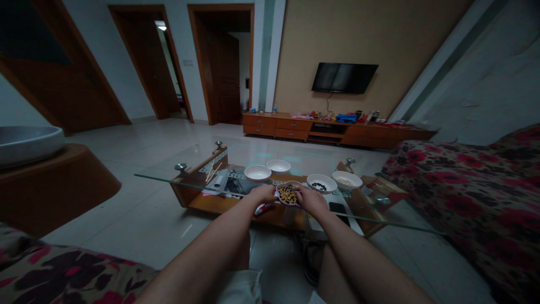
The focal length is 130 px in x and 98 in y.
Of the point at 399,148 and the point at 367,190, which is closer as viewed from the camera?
the point at 367,190

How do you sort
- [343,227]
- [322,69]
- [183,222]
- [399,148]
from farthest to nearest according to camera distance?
[322,69] → [399,148] → [183,222] → [343,227]

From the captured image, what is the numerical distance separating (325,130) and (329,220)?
1.809m

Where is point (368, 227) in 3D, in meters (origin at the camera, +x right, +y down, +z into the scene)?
(0.444, 0.461, 0.569)

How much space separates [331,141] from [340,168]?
3.806ft

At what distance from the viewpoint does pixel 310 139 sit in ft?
6.869

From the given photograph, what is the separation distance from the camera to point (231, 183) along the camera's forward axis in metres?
0.924

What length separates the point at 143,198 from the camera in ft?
3.047

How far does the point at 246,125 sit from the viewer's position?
195.1cm

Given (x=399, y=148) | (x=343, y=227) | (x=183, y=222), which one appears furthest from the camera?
(x=399, y=148)

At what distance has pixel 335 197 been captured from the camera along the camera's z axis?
737 mm

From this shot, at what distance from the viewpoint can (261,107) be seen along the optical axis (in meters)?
2.104

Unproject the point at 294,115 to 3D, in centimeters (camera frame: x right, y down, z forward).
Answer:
(41.3, -63.3, 193.8)

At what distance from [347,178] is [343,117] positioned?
1520 mm

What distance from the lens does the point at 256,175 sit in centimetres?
55.9

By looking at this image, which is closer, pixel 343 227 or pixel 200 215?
pixel 343 227

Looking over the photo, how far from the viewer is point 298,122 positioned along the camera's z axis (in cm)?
182.1

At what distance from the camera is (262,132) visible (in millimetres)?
1966

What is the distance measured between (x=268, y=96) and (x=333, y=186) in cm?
192.4

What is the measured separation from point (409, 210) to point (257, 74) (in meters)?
2.377

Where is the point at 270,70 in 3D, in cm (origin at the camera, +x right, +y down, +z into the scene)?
(5.9, -137.5, 176.6)

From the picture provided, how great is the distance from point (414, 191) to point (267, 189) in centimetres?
115.8

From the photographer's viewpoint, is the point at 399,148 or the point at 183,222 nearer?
the point at 183,222
